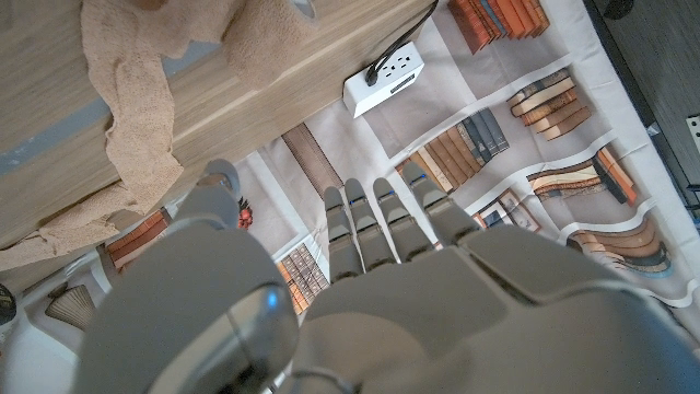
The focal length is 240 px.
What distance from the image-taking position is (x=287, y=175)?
0.49 m

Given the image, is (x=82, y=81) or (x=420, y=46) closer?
(x=82, y=81)

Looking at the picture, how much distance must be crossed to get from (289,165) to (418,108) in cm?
28.3

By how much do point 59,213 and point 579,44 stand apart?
87.1 centimetres

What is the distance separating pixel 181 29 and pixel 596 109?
660 mm

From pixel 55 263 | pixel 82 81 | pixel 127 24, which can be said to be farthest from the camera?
pixel 55 263

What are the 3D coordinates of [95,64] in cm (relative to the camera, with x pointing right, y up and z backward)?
(-17.8, 9.1, -17.4)

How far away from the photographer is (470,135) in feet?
1.64

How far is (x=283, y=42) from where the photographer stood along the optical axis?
0.631 feet

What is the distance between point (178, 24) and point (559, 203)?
648 millimetres

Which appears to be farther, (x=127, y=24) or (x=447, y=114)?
(x=447, y=114)

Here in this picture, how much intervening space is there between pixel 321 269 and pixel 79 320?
473 mm

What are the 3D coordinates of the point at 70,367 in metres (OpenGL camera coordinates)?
(-0.541, -0.298, -0.482)

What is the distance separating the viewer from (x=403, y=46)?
41.3 centimetres

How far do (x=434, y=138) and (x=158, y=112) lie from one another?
1.472 ft

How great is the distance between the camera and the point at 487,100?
468 millimetres

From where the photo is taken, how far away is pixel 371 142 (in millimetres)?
491

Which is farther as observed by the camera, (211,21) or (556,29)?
(556,29)

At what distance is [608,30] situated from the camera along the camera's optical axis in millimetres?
1089

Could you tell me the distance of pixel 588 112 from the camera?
458 mm

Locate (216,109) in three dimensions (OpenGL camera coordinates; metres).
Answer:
(-0.159, 0.105, -0.300)

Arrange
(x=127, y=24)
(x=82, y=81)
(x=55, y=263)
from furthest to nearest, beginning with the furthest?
1. (x=55, y=263)
2. (x=82, y=81)
3. (x=127, y=24)

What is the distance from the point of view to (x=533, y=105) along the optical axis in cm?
43.5
